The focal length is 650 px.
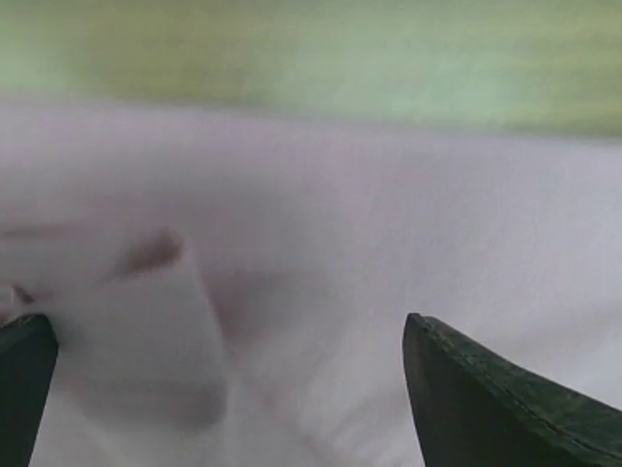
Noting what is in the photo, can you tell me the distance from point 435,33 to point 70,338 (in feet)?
0.407

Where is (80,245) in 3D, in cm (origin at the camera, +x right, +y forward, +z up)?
(-6.0, 16.2, -0.3)

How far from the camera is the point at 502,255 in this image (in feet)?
0.649

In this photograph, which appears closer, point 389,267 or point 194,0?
point 194,0

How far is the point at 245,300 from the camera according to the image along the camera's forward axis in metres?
0.179

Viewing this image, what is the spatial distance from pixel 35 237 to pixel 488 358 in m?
0.113

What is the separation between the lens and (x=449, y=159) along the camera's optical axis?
18.7 centimetres

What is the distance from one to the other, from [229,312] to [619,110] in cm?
12.8

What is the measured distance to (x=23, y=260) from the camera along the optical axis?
0.157m

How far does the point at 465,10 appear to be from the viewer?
17.9cm

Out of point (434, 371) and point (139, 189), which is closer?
point (434, 371)

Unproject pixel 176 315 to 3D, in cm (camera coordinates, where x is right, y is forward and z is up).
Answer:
(-3.4, 15.9, -2.0)

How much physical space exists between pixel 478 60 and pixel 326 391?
4.06 inches

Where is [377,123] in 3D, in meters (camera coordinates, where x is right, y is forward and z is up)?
(0.018, 0.179, 0.030)

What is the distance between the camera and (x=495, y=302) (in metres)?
0.200

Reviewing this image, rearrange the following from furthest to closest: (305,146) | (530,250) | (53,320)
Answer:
(530,250) → (305,146) → (53,320)

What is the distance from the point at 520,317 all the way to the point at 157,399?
0.112 metres

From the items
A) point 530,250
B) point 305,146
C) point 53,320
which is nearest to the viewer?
point 53,320

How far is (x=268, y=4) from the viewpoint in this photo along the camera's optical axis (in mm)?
165

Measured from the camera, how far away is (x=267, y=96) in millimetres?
170

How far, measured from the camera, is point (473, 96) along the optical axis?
0.185m

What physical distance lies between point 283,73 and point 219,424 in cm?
9.8
